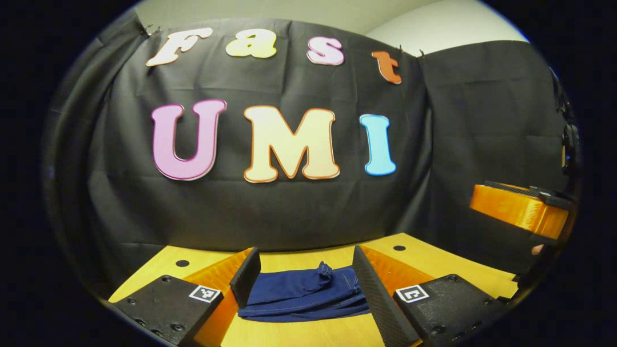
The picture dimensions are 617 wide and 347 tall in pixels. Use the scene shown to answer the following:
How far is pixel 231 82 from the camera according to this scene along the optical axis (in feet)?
1.833

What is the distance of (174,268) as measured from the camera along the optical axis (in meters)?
0.430

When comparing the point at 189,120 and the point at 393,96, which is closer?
the point at 189,120

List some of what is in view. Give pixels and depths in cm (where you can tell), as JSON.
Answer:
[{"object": "black cloth wall", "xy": [286, 214], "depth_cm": 62.6}, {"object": "folded jeans", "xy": [303, 294]}]

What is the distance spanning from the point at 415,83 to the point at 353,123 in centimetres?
60.0

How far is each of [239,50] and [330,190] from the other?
0.783 metres

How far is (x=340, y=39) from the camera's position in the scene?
28.53 inches

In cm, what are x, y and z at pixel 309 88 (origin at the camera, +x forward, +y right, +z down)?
(64.2, 0.4, -37.6)

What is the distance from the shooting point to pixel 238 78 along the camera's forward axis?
56.7 cm

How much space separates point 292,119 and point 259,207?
0.363 meters

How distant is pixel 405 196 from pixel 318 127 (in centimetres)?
56.3

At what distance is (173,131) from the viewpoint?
487 millimetres

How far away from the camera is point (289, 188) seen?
24.46 inches

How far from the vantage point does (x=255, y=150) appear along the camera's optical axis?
1.883 ft

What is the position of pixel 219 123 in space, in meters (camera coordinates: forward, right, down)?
(0.540, -0.298, -0.188)

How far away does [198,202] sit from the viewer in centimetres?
53.1

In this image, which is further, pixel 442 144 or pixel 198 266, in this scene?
pixel 442 144
